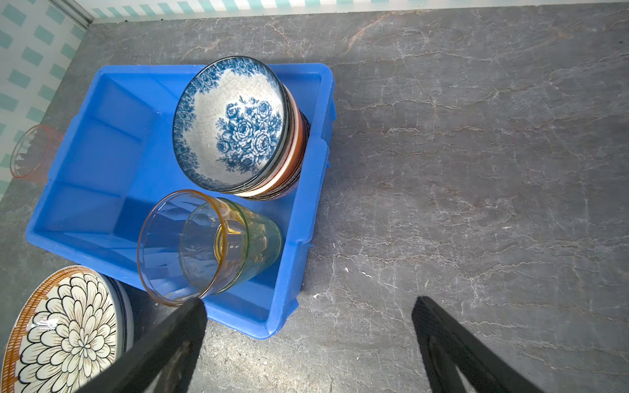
Input: Suppose the picture is rotated 180 degrees. Which side of the gripper would the amber cup seen at (177, 245) then be on, left or right?
Output: right
Input: Gust hitting the amber cup seen at (177, 245) on its centre-facing side: would it move right or left in the photo?
Output: left
Input: In the camera's view, shifting the gripper which way, right or left, would narrow the sideways gap to the green cup seen at (261, 238)?
Output: left
